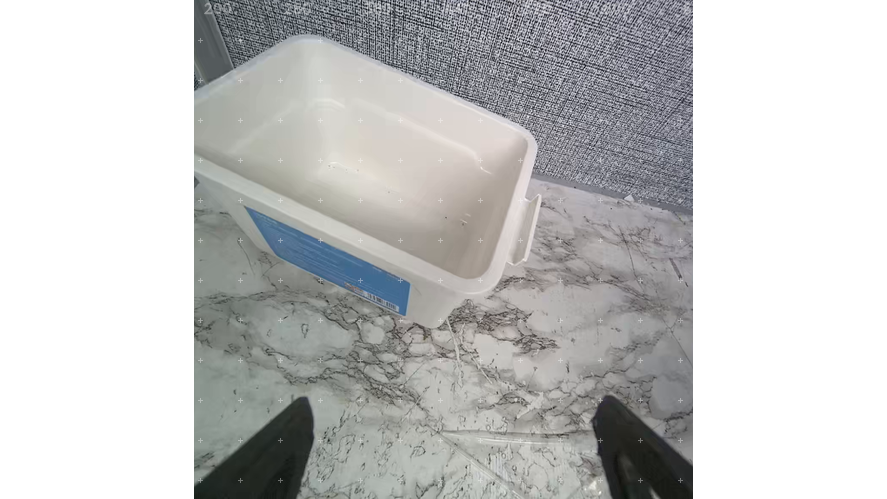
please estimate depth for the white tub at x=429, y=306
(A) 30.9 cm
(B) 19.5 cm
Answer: A
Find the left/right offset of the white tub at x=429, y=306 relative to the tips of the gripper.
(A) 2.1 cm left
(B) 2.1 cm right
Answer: A
